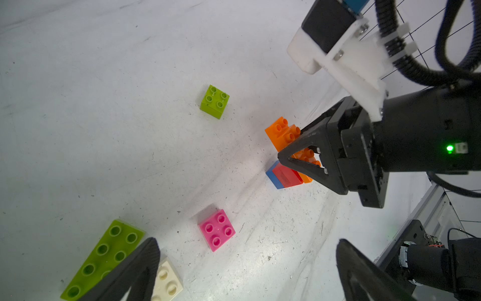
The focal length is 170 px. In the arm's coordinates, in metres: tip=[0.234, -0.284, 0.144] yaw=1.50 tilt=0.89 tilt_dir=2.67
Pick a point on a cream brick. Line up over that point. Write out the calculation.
Cream brick: at (167, 281)
Where the gripper would land: (208, 230)
Offset right in the picture ≈ -0.035 m
Offset up in the picture ≈ -0.041 m
Picture right, in the arm's axes = (cos(yaw), sin(yaw)) = (cos(1.50), sin(1.50)) = (0.071, 0.997)
Picture up, in the arm's axes = (-sin(yaw), cos(yaw)) = (-0.997, 0.071)
Move = offset right × picture right + offset up × picture up = -0.035 × (0.071, 0.997) + (-0.041) × (-0.997, 0.071) = (0.038, -0.038) m
New position = tip + move = (0.234, -0.284) + (0.038, -0.038) = (0.272, -0.322) m
Length of the move = √(0.038² + (-0.038)²) = 0.054 m
Lined up already (within 0.02 m)? 0.054 ≥ 0.02, so no
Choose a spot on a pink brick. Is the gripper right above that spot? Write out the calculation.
Pink brick: at (217, 228)
Where the gripper would land: (208, 230)
Offset right in the picture ≈ 0.011 m
Offset up in the picture ≈ 0.001 m
Picture right, in the arm's axes = (cos(yaw), sin(yaw)) = (cos(1.50), sin(1.50)) = (0.071, 0.997)
Picture up, in the arm's axes = (-sin(yaw), cos(yaw)) = (-0.997, 0.071)
Move = offset right × picture right + offset up × picture up = 0.011 × (0.071, 0.997) + 0.001 × (-0.997, 0.071) = (0.000, 0.011) m
New position = tip + move = (0.234, -0.284) + (0.000, 0.011) = (0.234, -0.273) m
Length of the move = √(0.000² + 0.011²) = 0.011 m
Lined up (within 0.02 m)? 0.011 < 0.02, so yes
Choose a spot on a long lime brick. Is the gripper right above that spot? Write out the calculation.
Long lime brick: at (104, 257)
Where the gripper would land: (208, 230)
Offset right in the picture ≈ -0.090 m
Offset up in the picture ≈ -0.018 m
Picture right, in the arm's axes = (cos(yaw), sin(yaw)) = (cos(1.50), sin(1.50)) = (0.071, 0.997)
Picture up, in the arm's axes = (-sin(yaw), cos(yaw)) = (-0.997, 0.071)
Move = offset right × picture right + offset up × picture up = -0.090 × (0.071, 0.997) + (-0.018) × (-0.997, 0.071) = (0.012, -0.091) m
New position = tip + move = (0.234, -0.284) + (0.012, -0.091) = (0.246, -0.375) m
Length of the move = √(0.012² + (-0.091)²) = 0.092 m
Lined up (within 0.02 m)? 0.092 ≥ 0.02, so no
